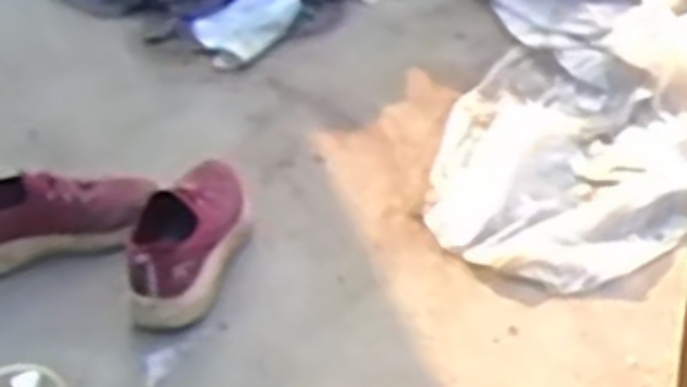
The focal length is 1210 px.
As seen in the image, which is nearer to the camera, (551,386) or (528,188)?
(551,386)

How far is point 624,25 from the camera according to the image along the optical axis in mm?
1660

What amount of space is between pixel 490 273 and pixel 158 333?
38.2 cm

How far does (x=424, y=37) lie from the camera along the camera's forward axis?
1.868m

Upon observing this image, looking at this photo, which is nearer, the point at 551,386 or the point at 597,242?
the point at 551,386

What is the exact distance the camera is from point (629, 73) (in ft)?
5.233

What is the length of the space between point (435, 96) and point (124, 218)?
48.8cm

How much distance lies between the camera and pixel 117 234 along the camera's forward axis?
1482 mm

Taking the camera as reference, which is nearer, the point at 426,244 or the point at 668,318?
the point at 668,318

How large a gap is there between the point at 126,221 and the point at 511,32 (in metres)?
0.667

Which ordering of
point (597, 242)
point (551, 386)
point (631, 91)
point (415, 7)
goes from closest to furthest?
1. point (551, 386)
2. point (597, 242)
3. point (631, 91)
4. point (415, 7)

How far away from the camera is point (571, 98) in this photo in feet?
5.303

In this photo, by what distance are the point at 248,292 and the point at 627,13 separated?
0.677 m

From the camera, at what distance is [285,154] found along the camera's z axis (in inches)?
64.49

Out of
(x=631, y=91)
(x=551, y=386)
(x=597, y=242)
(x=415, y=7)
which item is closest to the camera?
(x=551, y=386)

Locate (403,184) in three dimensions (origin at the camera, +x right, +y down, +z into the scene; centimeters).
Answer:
(7.6, -1.1, 152.8)

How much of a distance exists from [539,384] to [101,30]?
100.9 cm

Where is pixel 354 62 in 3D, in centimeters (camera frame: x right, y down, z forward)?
(1.6, -19.5, 181.7)

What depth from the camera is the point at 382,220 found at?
1.482m

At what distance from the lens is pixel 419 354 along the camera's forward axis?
4.299ft

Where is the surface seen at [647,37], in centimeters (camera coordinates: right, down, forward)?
(40.8, -20.9, 161.8)

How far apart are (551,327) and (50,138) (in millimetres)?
788

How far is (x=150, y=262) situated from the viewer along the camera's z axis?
1314 mm
